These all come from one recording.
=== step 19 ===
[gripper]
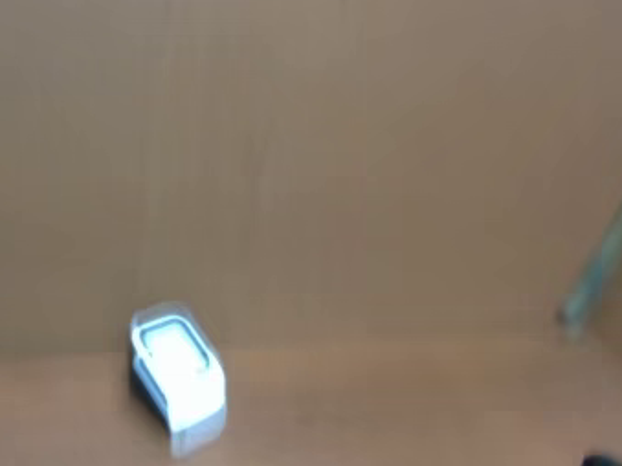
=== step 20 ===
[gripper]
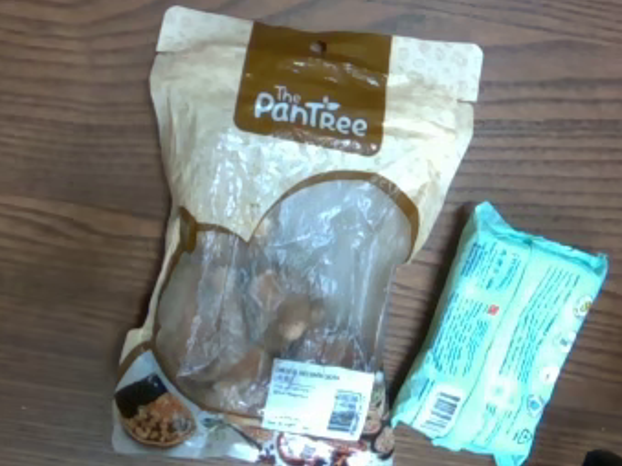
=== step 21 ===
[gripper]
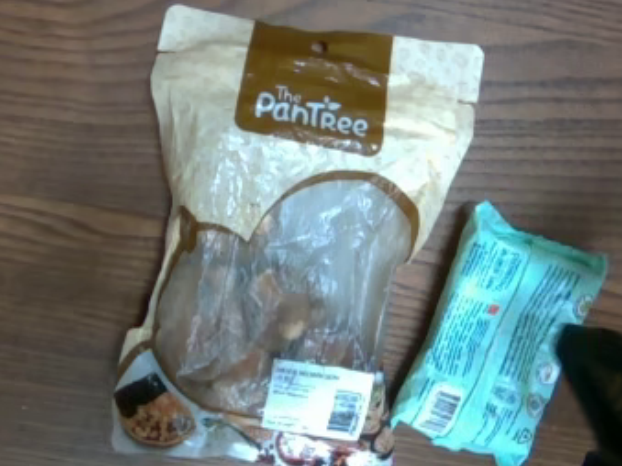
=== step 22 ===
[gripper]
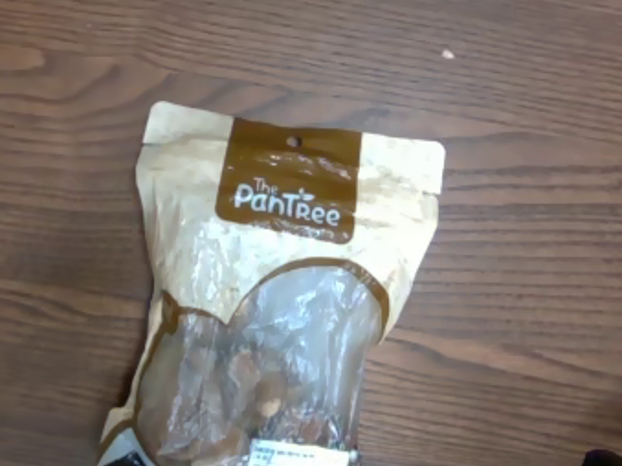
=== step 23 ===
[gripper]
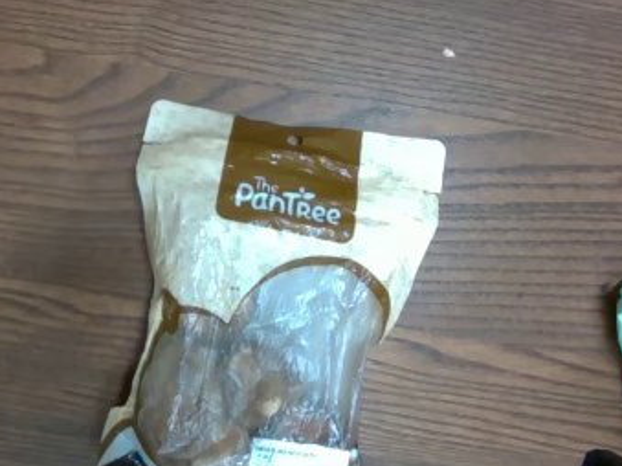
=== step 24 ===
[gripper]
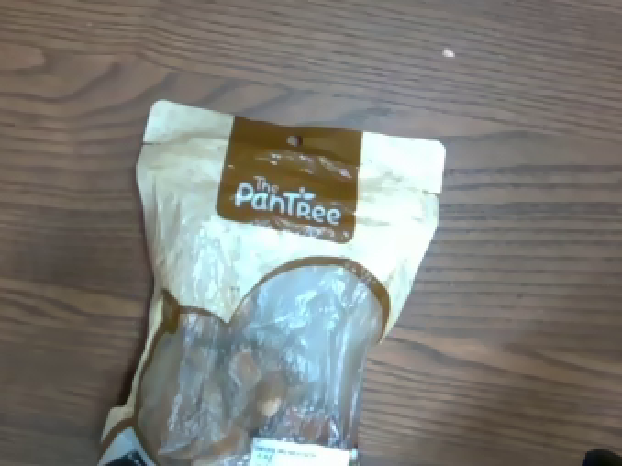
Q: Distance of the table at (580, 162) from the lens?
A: About 358 millimeters.
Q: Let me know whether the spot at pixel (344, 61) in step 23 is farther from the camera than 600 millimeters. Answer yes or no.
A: No.
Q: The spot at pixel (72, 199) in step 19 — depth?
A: About 686 millimeters.
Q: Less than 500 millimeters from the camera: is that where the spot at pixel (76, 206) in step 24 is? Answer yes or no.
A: Yes.
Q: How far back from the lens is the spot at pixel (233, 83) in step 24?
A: About 329 millimeters.
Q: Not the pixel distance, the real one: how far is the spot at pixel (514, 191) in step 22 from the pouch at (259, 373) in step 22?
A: About 178 millimeters.
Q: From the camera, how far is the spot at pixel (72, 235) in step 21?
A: About 301 millimeters.
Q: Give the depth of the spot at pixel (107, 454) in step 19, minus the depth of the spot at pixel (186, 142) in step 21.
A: 387 millimeters.
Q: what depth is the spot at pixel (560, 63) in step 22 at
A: About 359 millimeters.
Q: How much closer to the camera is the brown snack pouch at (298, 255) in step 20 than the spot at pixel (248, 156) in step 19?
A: 464 millimeters.
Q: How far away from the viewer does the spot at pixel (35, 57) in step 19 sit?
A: About 600 millimeters.
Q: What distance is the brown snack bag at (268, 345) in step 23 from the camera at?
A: About 292 millimeters.
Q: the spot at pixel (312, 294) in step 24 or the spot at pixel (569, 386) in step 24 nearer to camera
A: The spot at pixel (312, 294) in step 24.
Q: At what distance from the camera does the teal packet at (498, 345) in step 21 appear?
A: About 307 millimeters.
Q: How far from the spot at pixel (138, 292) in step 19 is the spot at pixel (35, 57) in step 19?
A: About 323 millimeters.
